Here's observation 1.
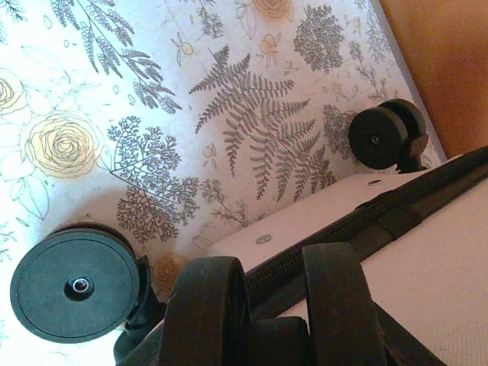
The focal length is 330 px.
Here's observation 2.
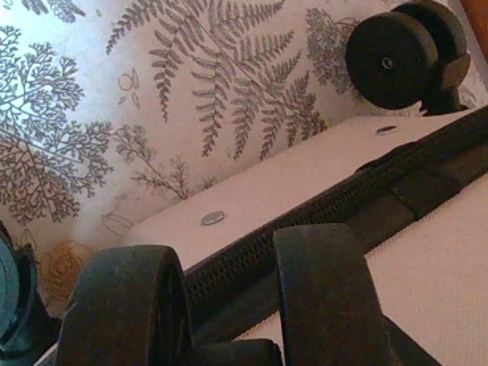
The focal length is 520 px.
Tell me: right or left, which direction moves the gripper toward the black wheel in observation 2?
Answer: Right
